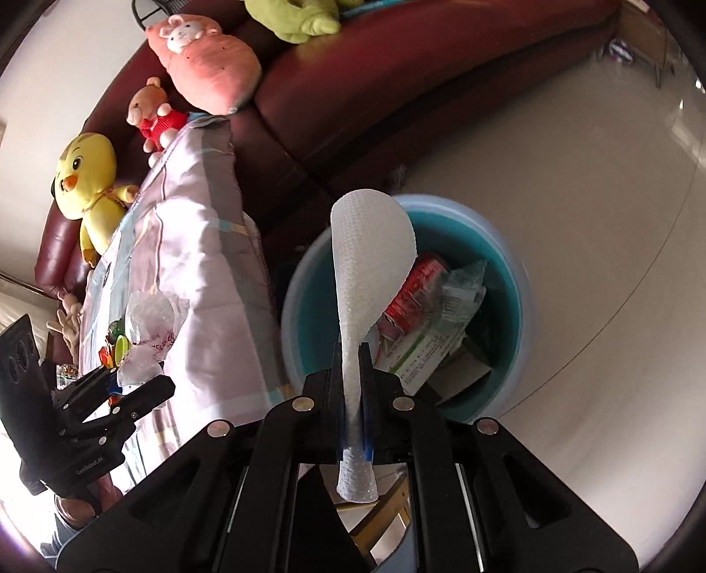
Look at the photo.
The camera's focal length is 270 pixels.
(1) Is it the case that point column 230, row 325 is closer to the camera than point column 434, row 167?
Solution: Yes.
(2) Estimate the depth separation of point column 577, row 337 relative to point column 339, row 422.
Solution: Approx. 36.8 centimetres.
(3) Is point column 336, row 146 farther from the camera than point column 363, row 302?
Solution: Yes.
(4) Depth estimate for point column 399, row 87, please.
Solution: Approx. 43.7 centimetres.
